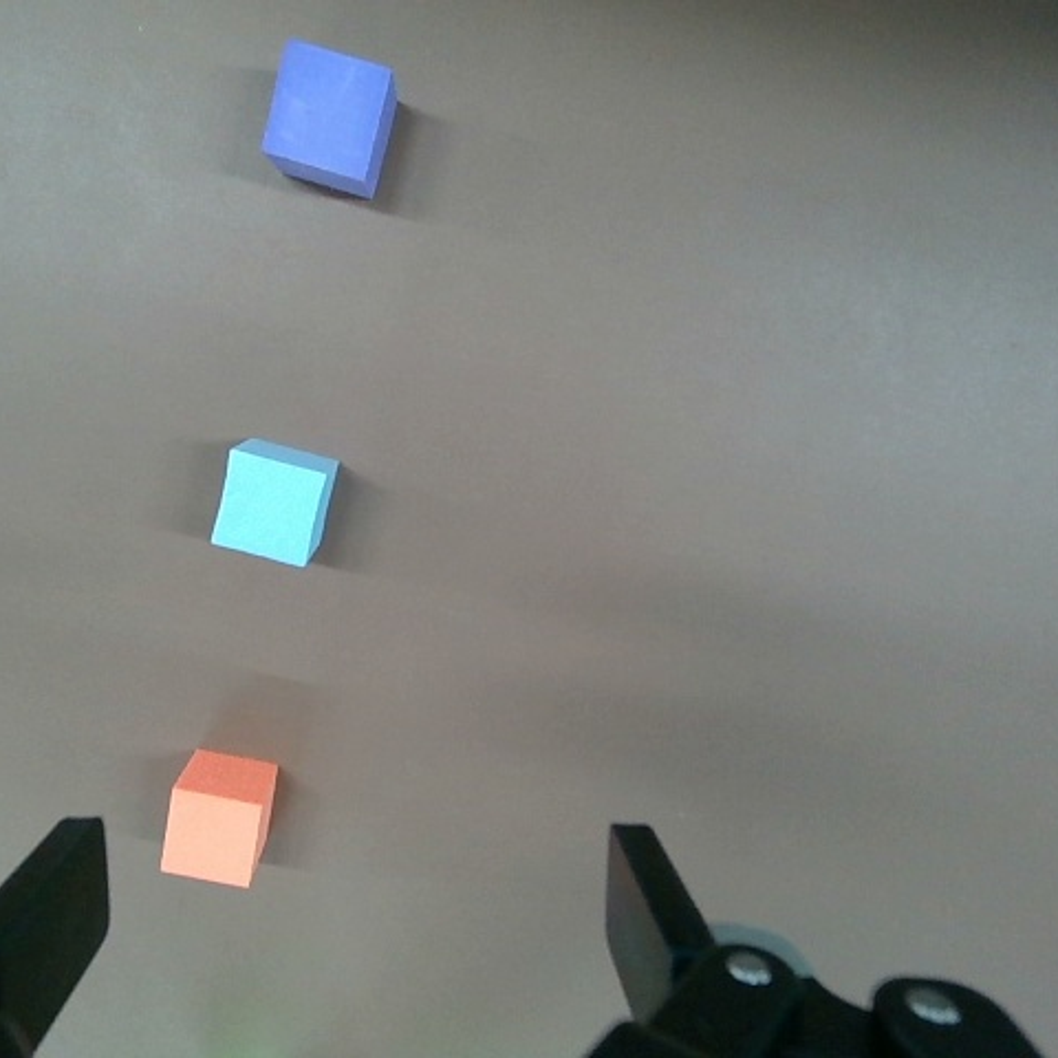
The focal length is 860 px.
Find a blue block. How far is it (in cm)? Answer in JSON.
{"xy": [336, 100], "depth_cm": 46.3}
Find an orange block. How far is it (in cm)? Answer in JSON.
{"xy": [223, 794], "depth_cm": 56.4}
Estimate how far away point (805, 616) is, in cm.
58.5
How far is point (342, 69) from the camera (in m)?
0.459
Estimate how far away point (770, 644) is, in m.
0.589
